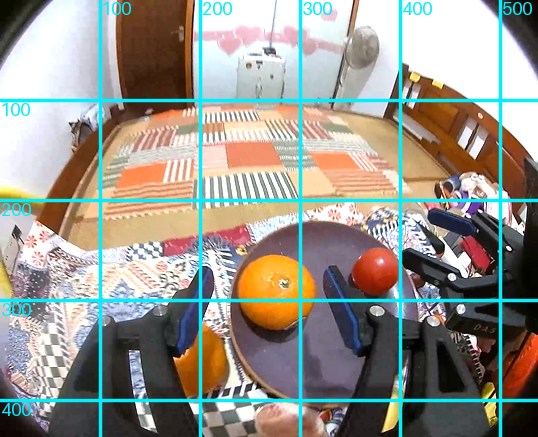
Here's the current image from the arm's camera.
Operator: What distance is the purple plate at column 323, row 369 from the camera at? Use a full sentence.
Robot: From the lens, the purple plate at column 323, row 369 is about 0.14 metres away.
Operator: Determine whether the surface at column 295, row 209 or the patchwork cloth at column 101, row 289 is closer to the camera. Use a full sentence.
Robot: Checking the surface at column 295, row 209 against the patchwork cloth at column 101, row 289, the one with less depth is the patchwork cloth at column 101, row 289.
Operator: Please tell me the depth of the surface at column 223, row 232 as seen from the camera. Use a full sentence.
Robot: From the viewpoint of this photo, the surface at column 223, row 232 is 0.47 metres away.
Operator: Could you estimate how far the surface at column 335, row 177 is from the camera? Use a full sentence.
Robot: Judging by eye, the surface at column 335, row 177 is 0.66 metres from the camera.
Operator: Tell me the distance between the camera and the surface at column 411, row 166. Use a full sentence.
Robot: Judging by eye, the surface at column 411, row 166 is 0.84 metres from the camera.
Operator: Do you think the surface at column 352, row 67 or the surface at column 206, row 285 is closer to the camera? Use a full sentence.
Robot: Comparing the surface at column 352, row 67 with the surface at column 206, row 285, the nearer to the camera is the surface at column 206, row 285.
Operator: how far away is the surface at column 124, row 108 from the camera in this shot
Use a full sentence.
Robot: The depth of the surface at column 124, row 108 is 1.82 metres.
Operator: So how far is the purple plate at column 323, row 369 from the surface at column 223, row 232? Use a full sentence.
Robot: In the real scene, the purple plate at column 323, row 369 and the surface at column 223, row 232 are separated by 0.38 metres, point to point.
